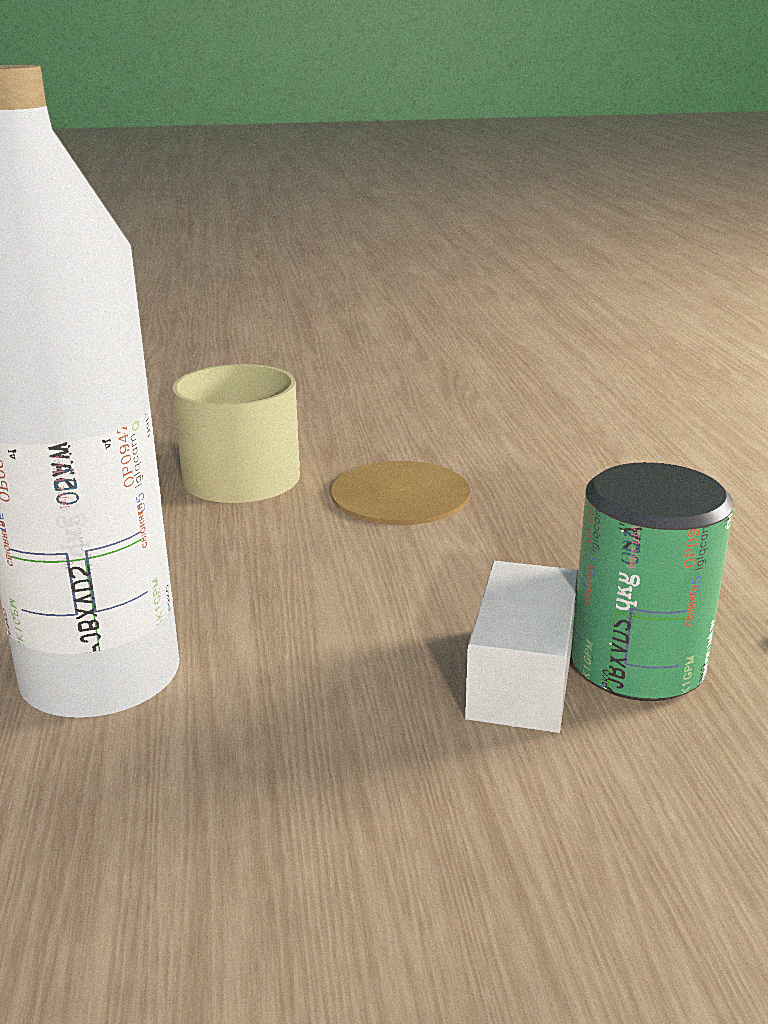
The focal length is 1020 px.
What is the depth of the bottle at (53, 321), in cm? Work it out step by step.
Actual span ≈ 31.3 cm
Opposite edges: (24, 65), (100, 715)
Apparent span = sqrt((100 - 24)^2 + (715 - 65)^2) = 654 px
Distance from the camera = focal length * actual span / apparent span = 1020 * 31.3 / 654 = 48.8 cm
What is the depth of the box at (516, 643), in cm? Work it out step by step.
Actual span ≈ 5.0 cm
Opposite edges: (470, 637), (570, 651)
Apparent span = sqrt((570 - 470)^2 + (651 - 637)^2) = 101 px
Distance from the camera = focal length * actual span / apparent span = 1020 * 5.0 / 101 = 50.5 cm
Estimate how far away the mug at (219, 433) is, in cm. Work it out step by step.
Actual span ≈ 8.8 cm
Opposite edges: (178, 436), (297, 430)
Apparent span = sqrt((297 - 178)^2 + (436 - 430)^2) = 119 px
Distance from the camera = focal length * actual span / apparent span = 1020 * 8.8 / 119 = 75.4 cm
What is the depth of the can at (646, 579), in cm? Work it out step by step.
Actual span ≈ 12.7 cm
Opposite edges: (627, 698), (665, 463)
Apparent span = sqrt((665 - 627)^2 + (698 - 463)^2) = 238 px
Distance from the camera = focal length * actual span / apparent span = 1020 * 12.7 / 238 = 54.4 cm
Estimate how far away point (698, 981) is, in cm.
39.0
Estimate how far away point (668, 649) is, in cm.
52.6
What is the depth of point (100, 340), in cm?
46.2
